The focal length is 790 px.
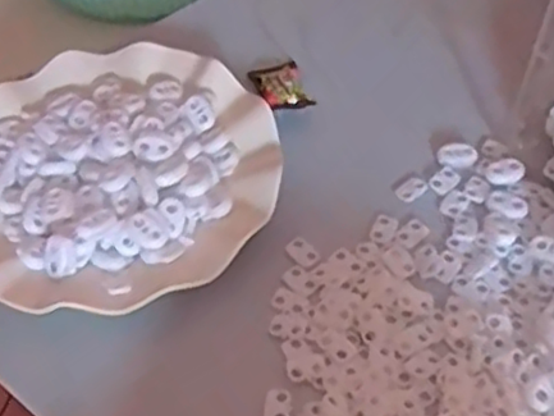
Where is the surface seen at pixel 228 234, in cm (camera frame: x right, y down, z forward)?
(-2.5, 1.4, 40.5)

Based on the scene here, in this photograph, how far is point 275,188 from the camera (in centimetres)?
42.1

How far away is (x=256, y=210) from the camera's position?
0.414 meters

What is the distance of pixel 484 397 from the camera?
362 mm

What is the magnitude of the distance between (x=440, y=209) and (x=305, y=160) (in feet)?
0.270

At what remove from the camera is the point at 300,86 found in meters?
0.488

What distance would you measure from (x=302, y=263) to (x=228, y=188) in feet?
0.189

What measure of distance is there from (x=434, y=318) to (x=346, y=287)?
1.79 inches

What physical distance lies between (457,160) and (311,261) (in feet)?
0.363

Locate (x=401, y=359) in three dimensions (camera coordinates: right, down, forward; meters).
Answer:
(0.058, 0.071, 0.377)

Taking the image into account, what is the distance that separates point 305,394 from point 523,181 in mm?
178

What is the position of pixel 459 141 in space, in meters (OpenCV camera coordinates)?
(0.108, -0.039, 0.470)

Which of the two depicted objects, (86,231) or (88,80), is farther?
(88,80)

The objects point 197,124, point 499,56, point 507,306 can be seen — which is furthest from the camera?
point 499,56

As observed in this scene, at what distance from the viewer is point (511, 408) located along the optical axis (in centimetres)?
35.8

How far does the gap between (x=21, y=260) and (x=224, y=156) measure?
124 millimetres

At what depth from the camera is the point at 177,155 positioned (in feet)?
1.413

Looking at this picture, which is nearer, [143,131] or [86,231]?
[86,231]

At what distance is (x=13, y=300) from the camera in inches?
14.83

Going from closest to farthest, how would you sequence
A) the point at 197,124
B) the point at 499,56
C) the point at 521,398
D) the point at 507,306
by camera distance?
the point at 521,398, the point at 507,306, the point at 197,124, the point at 499,56

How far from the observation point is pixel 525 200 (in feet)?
1.438

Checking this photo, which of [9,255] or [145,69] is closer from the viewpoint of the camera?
[9,255]

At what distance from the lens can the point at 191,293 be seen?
40.1cm
